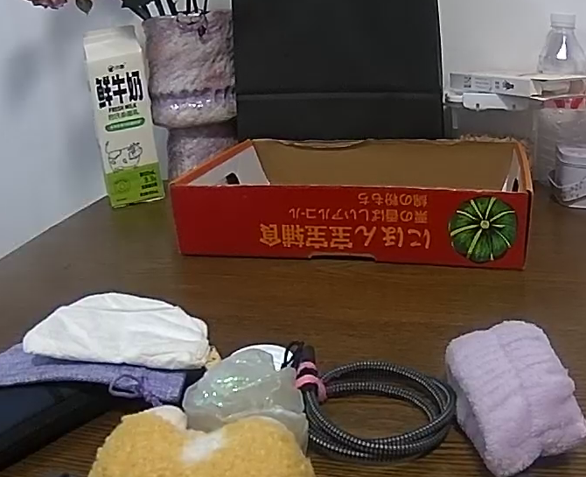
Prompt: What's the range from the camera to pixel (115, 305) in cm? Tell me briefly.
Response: The camera is 41.1 cm from pixel (115, 305).

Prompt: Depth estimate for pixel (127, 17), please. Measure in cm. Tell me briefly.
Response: 92.9 cm from the camera.

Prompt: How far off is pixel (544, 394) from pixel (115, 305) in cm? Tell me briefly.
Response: Roughly 26.8 cm.

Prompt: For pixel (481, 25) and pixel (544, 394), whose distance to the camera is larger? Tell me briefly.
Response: Pixel (481, 25), it's more distant.

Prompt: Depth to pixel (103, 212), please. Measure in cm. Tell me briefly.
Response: I'd say 82.0 cm.

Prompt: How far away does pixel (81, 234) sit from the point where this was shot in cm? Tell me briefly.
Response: Depth: 74.1 cm.

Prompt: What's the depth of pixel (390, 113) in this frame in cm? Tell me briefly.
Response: Close to 75.8 cm.

